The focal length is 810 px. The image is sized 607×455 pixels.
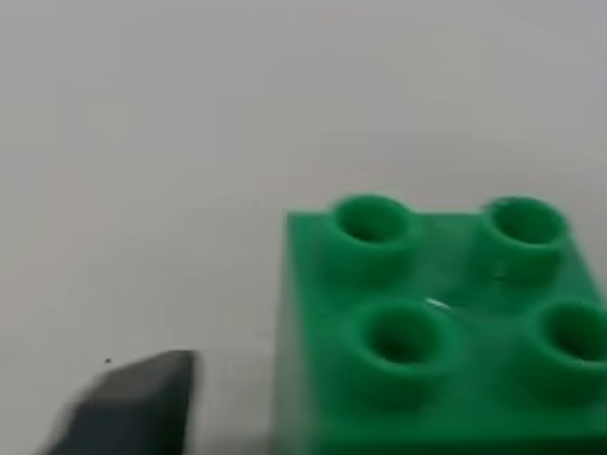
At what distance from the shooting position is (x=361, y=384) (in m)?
0.069

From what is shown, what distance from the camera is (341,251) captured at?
8.1 cm

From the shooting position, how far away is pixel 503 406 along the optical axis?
0.069 m

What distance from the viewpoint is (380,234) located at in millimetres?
88

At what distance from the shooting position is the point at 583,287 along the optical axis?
0.264 ft

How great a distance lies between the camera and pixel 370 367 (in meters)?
0.068

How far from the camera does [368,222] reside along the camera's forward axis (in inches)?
3.45

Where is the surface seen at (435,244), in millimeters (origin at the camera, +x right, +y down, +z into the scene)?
(14, 2, 87)

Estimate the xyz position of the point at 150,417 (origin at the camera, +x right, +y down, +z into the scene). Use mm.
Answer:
(-14, 18, 75)

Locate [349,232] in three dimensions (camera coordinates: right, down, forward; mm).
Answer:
(5, 1, 87)

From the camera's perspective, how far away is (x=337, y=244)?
0.081 m

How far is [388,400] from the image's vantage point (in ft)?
0.224
